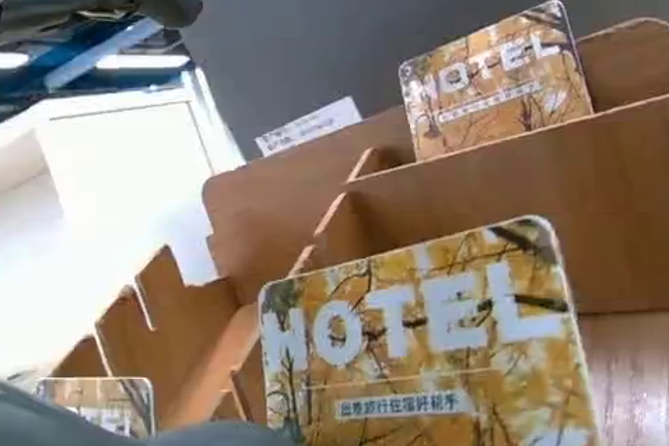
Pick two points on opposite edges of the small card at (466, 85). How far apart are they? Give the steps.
Physical size ≈ 4.7 cm
Opposite edges: (404, 102), (576, 56)
Size in pixels = √((576 − 404)² + (102 − 56)²) = 178 px
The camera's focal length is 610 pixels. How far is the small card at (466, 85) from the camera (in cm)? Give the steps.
Distance from the camera = focal length × physical size ÷ size in pixels = 610 × 4.7 ÷ 178 = 16.1 cm
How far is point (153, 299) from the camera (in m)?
0.223
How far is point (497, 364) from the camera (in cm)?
7.2
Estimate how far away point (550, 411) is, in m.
0.067
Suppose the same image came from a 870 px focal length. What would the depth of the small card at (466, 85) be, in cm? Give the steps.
Distance from the camera = focal length × physical size ÷ size in pixels = 870 × 4.7 ÷ 178 = 23.0 cm
